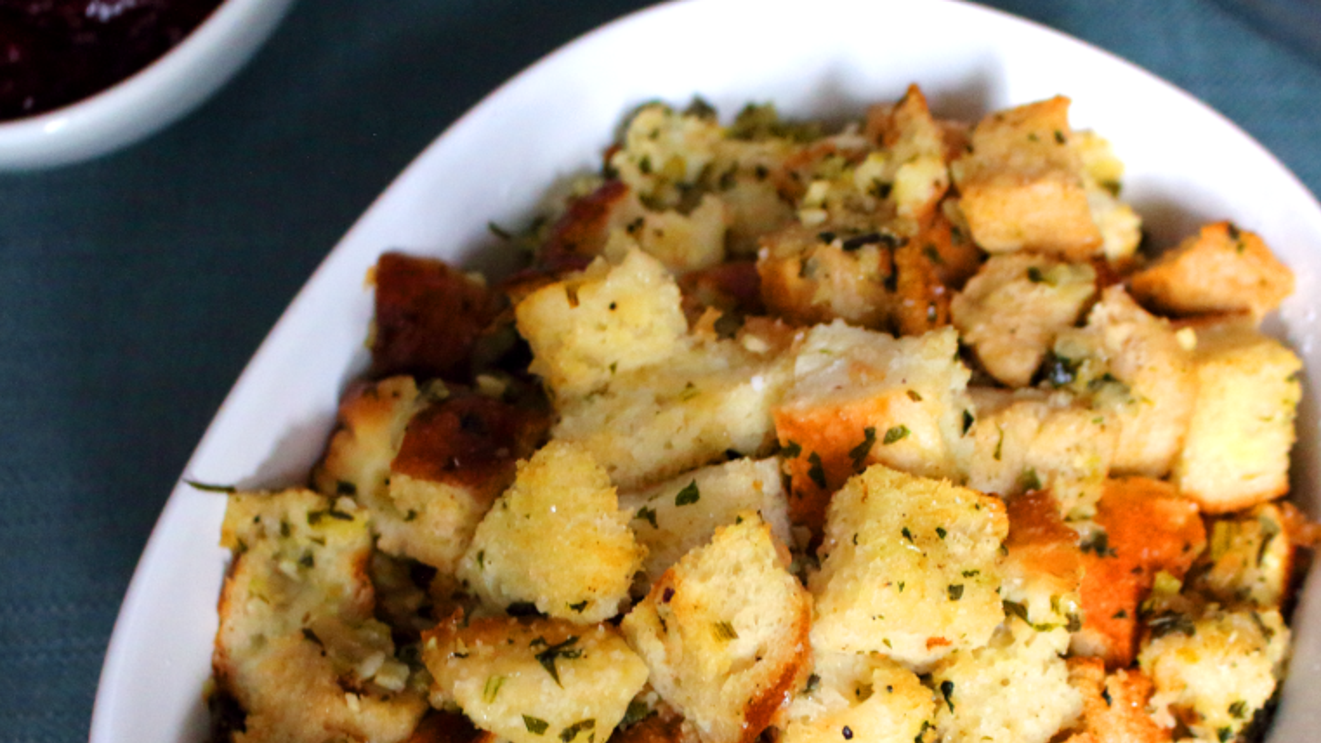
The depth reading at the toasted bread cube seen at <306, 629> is 30.1 cm.
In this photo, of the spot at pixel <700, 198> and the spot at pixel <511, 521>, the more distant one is the spot at pixel <700, 198>.
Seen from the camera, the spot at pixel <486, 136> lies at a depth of 33.3 cm.
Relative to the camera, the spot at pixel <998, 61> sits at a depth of 34.8 cm.
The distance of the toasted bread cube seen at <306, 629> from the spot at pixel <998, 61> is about 15.7 cm.
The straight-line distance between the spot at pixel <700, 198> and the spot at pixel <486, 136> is 3.8 cm.
